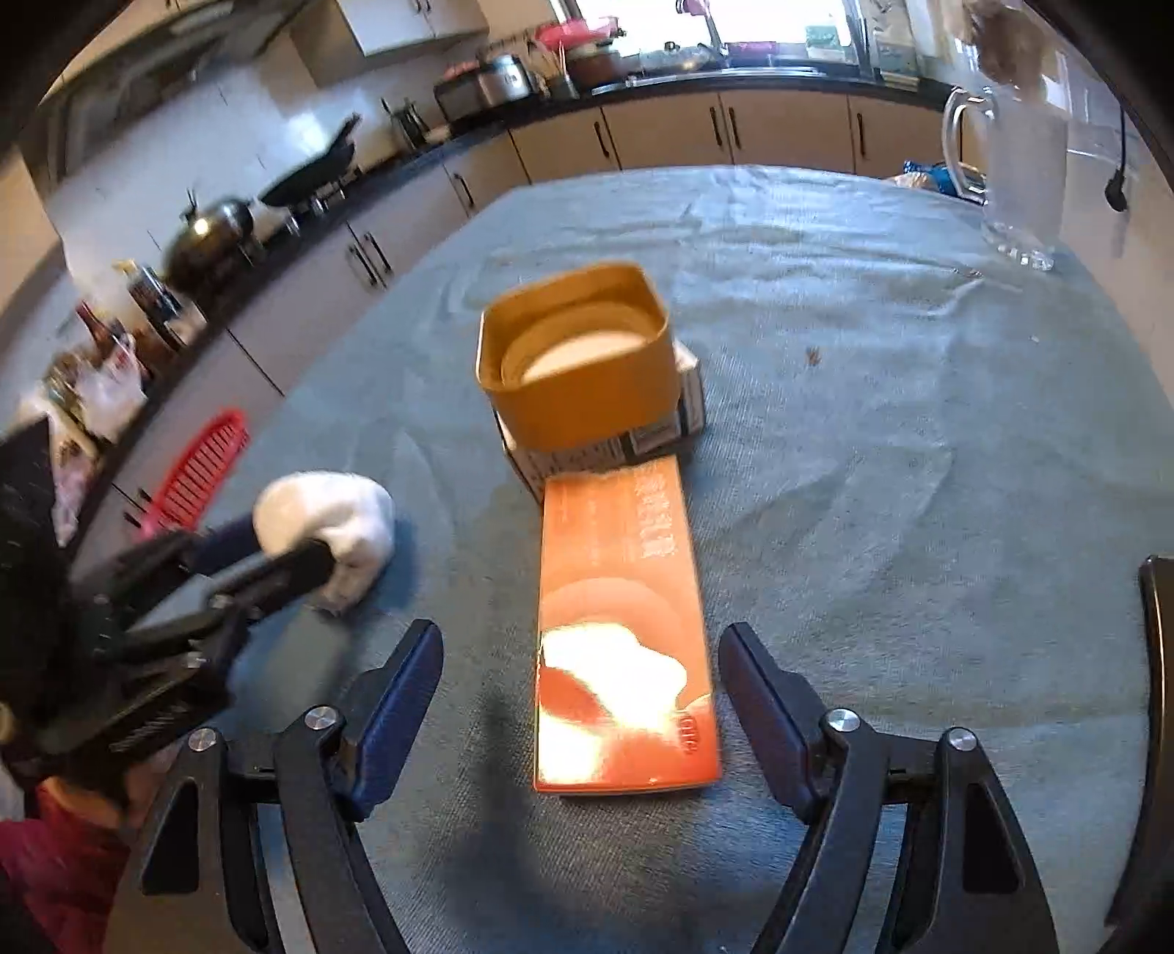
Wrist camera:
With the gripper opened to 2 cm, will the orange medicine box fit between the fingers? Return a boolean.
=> False
